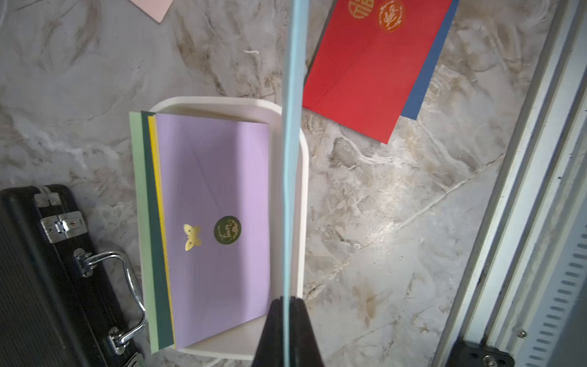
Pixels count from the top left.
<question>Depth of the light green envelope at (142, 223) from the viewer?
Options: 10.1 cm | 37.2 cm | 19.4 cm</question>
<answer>19.4 cm</answer>
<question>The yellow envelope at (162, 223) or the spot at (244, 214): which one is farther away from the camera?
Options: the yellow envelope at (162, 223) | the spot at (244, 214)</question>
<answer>the spot at (244, 214)</answer>
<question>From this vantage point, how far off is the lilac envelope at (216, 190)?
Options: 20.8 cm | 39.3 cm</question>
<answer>20.8 cm</answer>
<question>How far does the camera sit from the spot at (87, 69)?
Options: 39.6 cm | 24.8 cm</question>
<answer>24.8 cm</answer>
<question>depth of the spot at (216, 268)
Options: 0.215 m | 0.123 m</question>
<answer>0.215 m</answer>
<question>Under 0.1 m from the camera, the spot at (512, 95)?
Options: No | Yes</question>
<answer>No</answer>
